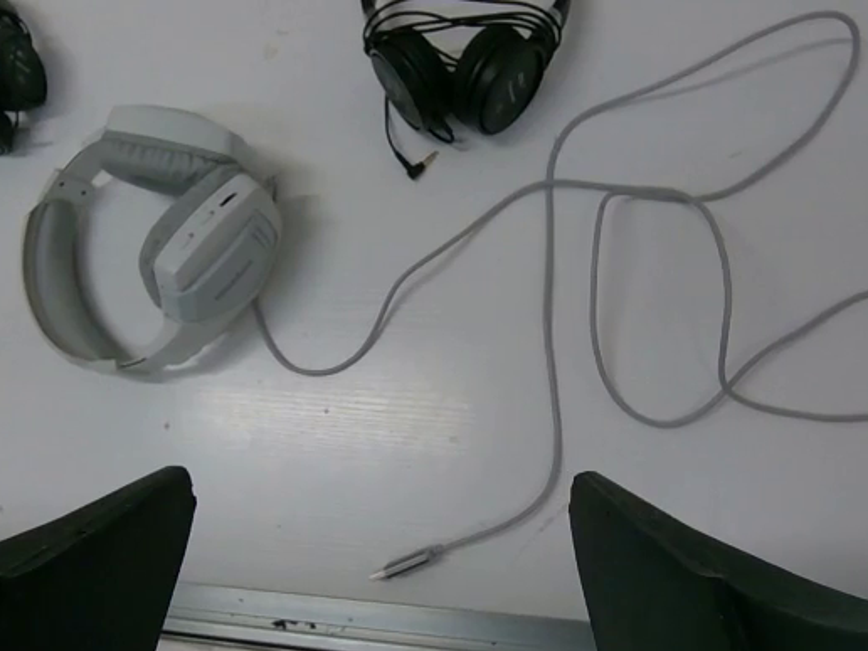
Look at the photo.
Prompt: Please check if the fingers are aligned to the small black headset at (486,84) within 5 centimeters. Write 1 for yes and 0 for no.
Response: 0

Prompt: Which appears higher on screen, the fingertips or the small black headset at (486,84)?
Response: the small black headset at (486,84)

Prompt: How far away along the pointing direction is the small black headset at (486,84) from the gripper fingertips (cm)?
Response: 35.4

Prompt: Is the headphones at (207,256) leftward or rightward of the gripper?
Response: left

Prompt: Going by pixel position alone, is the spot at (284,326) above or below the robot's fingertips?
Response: above

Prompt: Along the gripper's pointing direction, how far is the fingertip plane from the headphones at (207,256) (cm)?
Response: 27.6

